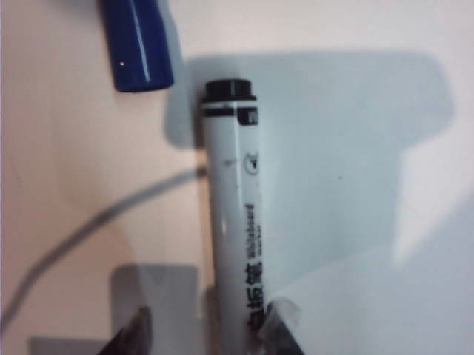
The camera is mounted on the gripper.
Q1. how far should the hand go to the side and up or down to be in front of the black marker at (233, 186)
[A] right: 0.006 meters; down: 0.031 meters [B] right: 0.006 meters; up: 0.031 meters
A1. [B]

Q2. How far does the hand have to reach forward to get level with the blue cap at (137, 44)?
[A] 0.056 meters [B] 0.019 meters [C] 0.096 meters [D] 0.032 meters
A2. [D]

Q3. Along the gripper frame's vertical axis, how far is the blue cap at (137, 44) from where the gripper points?
[A] down: 0.065 meters [B] up: 0.065 meters
A3. [B]

Q4. Would a move to the left bring the gripper in line with the blue cap at (137, 44)?
[A] No [B] Yes
A4. [B]

Q5. How far is it, along the gripper's heading, from the fingertips to the black marker at (233, 186)? In meters, please.
A5. 0.016 meters.

